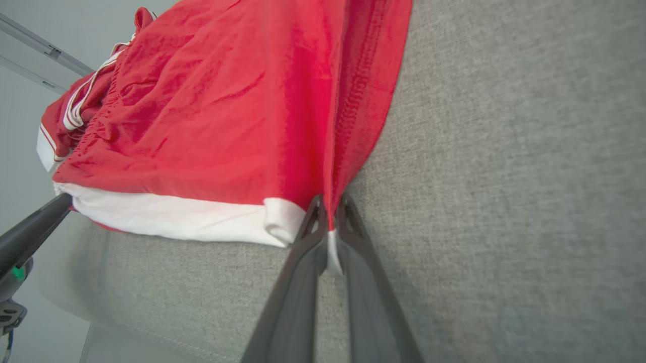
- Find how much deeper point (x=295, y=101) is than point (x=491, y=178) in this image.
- 0.041 metres
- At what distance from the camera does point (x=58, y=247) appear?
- 0.299 metres
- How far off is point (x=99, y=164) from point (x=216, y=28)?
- 0.139 metres
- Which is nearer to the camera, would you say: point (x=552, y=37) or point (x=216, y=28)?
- point (x=552, y=37)
